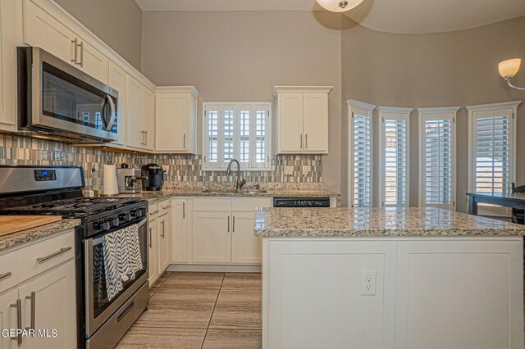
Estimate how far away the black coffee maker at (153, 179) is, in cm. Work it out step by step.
Endpoints: (152, 163), (152, 191)
True size ≈ 34.8 cm
Size in pixels = 191 − 163 = 28 px
Focal length ≈ 280 px
Distance from the camera = focal length × true size / size in pixels = 280 × 34.8 / 28 = 348.0 cm
